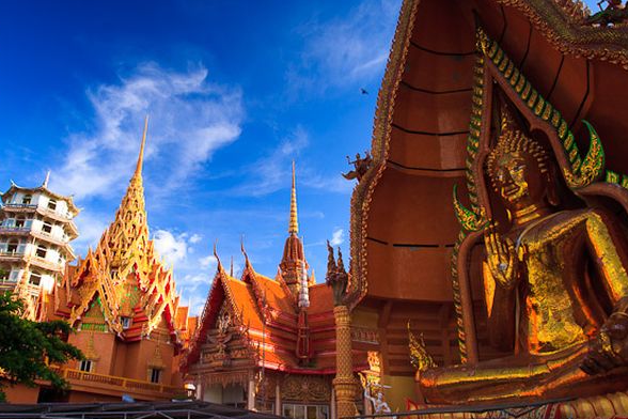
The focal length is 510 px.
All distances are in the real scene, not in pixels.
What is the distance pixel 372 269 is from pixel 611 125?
417 centimetres

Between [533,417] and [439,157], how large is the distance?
189 inches

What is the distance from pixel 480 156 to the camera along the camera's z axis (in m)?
9.07

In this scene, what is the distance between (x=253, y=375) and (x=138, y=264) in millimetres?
10022

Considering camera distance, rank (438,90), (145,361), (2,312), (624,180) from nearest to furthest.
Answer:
(624,180)
(2,312)
(438,90)
(145,361)

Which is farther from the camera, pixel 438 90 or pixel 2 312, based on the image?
pixel 438 90

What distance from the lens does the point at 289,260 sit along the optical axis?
2941 cm

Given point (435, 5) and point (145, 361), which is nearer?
point (435, 5)

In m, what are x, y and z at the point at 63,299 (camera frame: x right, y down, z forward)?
(-12.36, 4.48, 23.83)

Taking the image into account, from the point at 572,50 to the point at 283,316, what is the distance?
15.3 m

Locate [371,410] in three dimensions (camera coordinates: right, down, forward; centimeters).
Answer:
(118, 441, 1186)

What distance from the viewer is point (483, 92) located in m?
9.11

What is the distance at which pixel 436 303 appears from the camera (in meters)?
9.52

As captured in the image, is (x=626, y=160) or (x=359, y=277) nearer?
(x=626, y=160)

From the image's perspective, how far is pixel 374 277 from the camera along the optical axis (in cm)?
930

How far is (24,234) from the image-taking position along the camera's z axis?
39259 millimetres

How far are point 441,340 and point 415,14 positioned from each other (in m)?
5.82

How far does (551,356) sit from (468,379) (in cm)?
109

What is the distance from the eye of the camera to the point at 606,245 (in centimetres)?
705

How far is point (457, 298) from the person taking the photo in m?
8.82

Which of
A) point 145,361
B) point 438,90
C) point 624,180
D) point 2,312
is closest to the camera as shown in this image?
point 624,180

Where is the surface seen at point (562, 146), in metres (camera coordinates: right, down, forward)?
(3.43, -0.91, 7.67)

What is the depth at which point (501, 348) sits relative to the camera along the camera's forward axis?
28.3 feet
